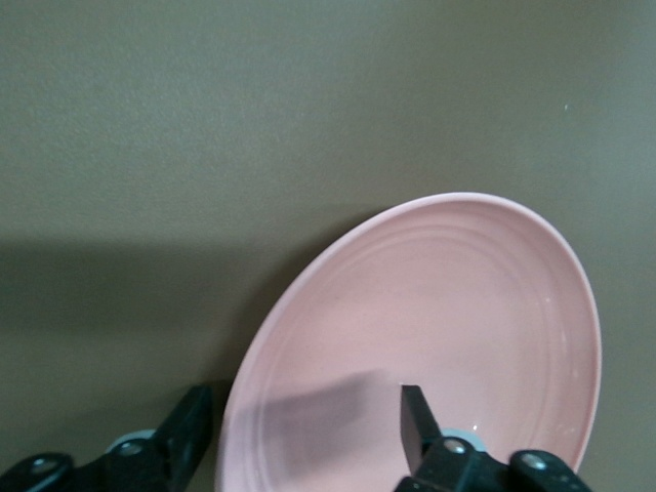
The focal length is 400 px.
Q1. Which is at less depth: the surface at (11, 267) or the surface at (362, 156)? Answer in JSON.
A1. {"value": "surface at (11, 267)"}

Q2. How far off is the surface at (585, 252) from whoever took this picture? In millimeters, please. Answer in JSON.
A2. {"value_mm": 233}

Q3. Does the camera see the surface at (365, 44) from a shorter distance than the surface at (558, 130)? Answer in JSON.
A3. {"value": true}

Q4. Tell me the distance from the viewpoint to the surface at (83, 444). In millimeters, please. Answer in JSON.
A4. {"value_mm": 134}

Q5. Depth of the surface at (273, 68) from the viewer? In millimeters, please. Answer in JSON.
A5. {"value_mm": 146}

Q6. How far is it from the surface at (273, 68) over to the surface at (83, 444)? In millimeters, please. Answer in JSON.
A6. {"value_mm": 148}

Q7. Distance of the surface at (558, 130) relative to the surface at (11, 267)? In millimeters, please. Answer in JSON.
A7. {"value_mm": 247}

